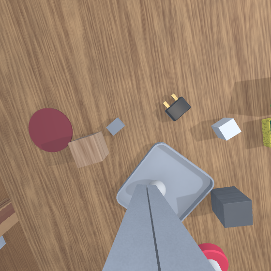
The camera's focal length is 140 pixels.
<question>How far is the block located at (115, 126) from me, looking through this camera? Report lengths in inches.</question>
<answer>11.8 in.</answer>
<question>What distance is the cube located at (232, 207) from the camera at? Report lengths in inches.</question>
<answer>Estimated at 10.8 in.</answer>
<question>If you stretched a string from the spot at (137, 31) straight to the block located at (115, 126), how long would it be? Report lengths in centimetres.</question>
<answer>Roughly 19.4 cm in a straight line.</answer>
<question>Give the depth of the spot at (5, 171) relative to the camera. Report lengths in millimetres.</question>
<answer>347 mm or so.</answer>
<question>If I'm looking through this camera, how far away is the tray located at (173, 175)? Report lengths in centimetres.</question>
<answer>32.4 cm, roughly.</answer>
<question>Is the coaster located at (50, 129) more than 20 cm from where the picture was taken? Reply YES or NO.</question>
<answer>YES</answer>
